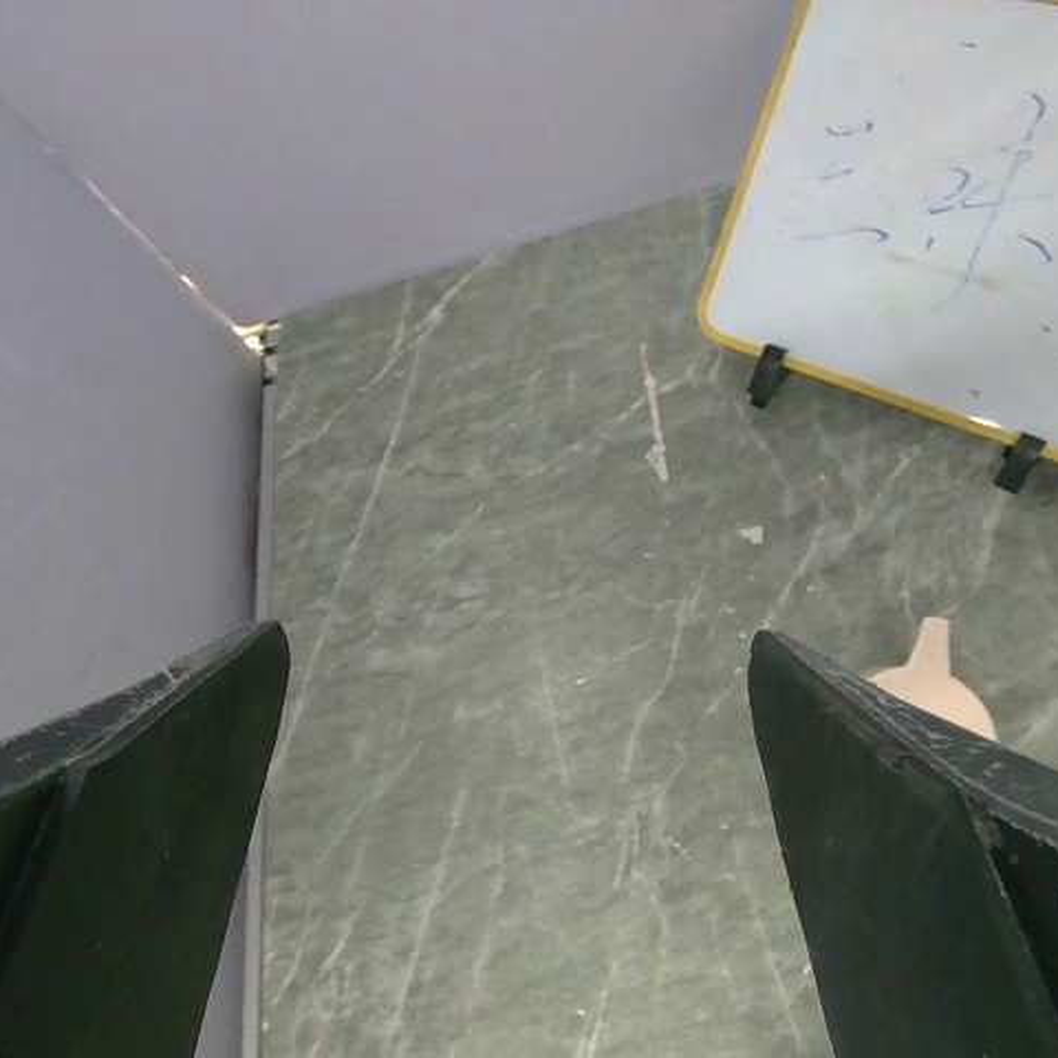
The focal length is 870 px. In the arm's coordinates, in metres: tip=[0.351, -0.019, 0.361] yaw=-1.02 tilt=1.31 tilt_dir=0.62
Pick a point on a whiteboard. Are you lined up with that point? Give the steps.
Whiteboard: at (977, 232)
Spot straight below the gripper: (718, 839)
Error right in the image ≈ 0.171 m
Error up in the image ≈ 0.292 m
Image right, in the arm's axes = (cos(yaw), sin(yaw)) = (cos(-1.02), sin(-1.02)) = (0.523, -0.852)
Image up, in the arm's axes = (-sin(yaw), cos(yaw)) = (0.852, 0.523)
Move = error right · image right + error up · image up = 0.171 · (0.523, -0.852) + 0.292 · (0.852, 0.523) = (0.338, 0.007) m
Target = tip + move = (0.351, -0.019) + (0.338, 0.007) = (0.689, -0.012) m
Length of the move = √(0.338² + 0.007²) = 0.338 m
Lined up (within 0.02 m)? 0.338 ≥ 0.02, so no
